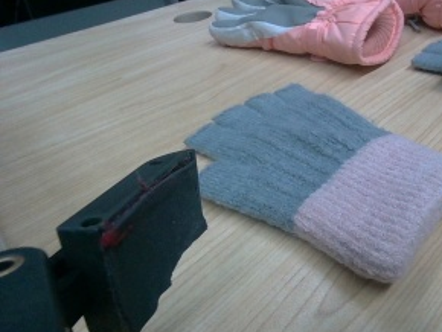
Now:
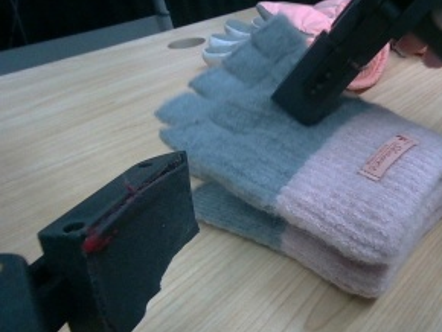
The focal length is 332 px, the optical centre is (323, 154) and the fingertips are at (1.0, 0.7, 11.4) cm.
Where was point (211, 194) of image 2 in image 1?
[221, 174]
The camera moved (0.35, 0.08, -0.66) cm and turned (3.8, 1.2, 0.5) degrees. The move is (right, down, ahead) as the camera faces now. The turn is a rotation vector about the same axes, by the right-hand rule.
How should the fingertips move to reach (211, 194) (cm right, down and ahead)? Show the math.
Match in image 1: (221, 174)
Lens distortion: small
Without the rotation = (221, 174) rotated by (-3.8, -1.2, -0.5) degrees = (213, 197)
Shift in y = 197 - 194 = 3 px, too small to triangulate
Depth ≈ 17.7 cm
Right of the camera = (x - centre x) × depth / focal length = (211 - 323) × 17.7 / 332 = -6.0 cm
Down from the camera = (y - centre y) × depth / focal length = (194 - 154) × 17.7 / 332 = 2.1 cm
Offset = (right, down, depth) - fingertips = (-6.0, 2.1, 17.7) - (1.0, 0.7, 11.4) = (-7.0, 1.4, 6.3) cm
Between the fingers? no
